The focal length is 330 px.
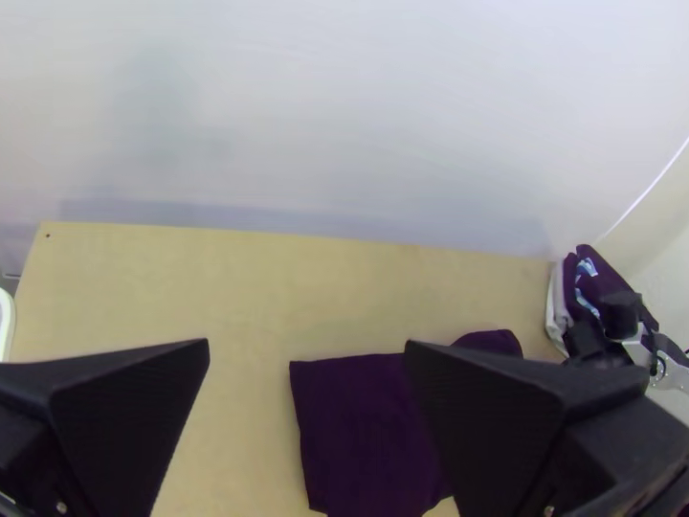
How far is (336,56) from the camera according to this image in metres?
0.386

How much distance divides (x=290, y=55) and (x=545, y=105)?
1.520 feet

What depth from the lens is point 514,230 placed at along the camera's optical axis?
31.14 inches

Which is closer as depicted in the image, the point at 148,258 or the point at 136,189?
the point at 148,258

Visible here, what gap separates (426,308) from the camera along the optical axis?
0.490 metres

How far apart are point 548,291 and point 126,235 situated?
31.49 inches

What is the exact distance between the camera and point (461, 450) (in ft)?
0.237

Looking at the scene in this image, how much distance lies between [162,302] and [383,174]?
1.368 feet

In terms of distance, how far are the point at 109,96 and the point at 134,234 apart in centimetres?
21.2

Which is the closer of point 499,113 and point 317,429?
point 317,429

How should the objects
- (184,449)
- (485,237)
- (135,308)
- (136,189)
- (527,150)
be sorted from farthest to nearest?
(485,237) > (527,150) > (136,189) > (135,308) > (184,449)

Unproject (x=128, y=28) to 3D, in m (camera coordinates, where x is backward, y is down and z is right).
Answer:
(-0.275, -0.299, -0.261)

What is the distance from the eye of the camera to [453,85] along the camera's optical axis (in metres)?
0.446

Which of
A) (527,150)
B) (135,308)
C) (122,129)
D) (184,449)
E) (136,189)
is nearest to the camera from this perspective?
(184,449)

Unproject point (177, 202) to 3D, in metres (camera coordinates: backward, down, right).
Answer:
(-0.531, -0.103, -0.296)

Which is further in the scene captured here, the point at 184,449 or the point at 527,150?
the point at 527,150

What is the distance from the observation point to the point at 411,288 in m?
0.502

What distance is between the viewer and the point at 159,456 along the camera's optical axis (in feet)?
0.206

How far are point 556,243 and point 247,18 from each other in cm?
100.2

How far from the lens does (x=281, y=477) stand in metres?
0.289

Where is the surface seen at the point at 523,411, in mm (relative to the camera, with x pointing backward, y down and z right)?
(-54, 30, 37)

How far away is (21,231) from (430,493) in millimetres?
894

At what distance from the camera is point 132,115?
379 mm
